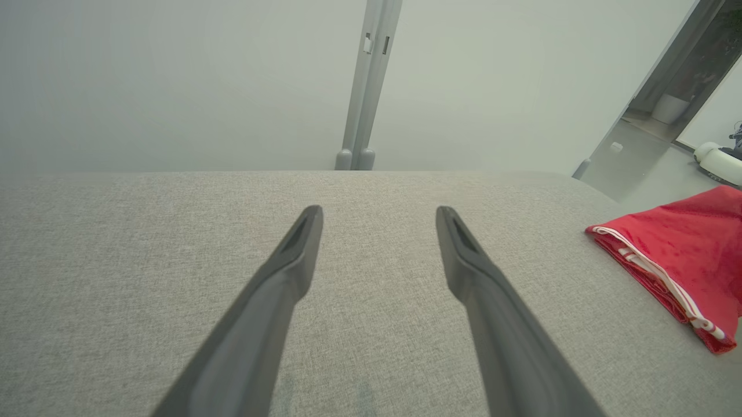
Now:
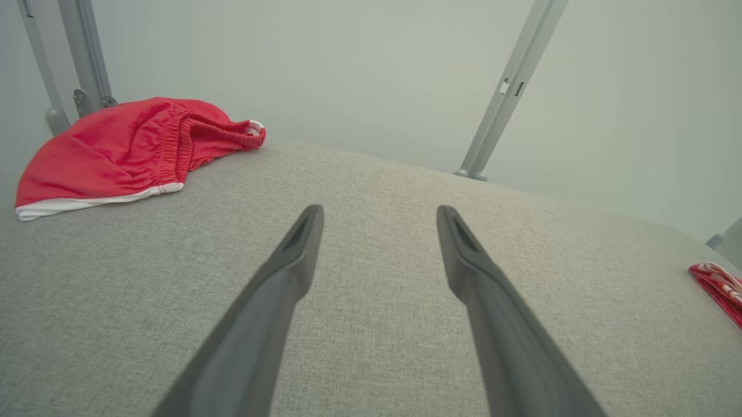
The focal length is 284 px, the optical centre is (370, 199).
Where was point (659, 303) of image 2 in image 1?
[573, 294]
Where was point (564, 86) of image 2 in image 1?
[433, 36]
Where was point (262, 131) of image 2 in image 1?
out of view
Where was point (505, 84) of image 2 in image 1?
[368, 41]
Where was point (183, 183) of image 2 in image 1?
out of view
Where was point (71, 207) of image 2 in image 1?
out of view
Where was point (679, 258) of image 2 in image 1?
[574, 215]
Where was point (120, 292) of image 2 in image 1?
out of view
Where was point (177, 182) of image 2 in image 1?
out of view
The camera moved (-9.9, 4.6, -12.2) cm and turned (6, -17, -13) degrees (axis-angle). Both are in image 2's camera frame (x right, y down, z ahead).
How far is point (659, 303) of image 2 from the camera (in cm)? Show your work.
Match in image 1: (573, 294)
Lens distortion: too large to triangulate
Depth by eye ≈ 31.4 cm
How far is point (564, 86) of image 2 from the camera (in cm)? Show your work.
Match in image 1: (433, 36)
Lens distortion: small
With the camera's turn undone = (433, 36) rotated by (-6, 17, 13) degrees = (561, 84)
Parallax in x = 561 - 564 = -3 px, too small to triangulate
Depth by eye ≈ 68.7 cm
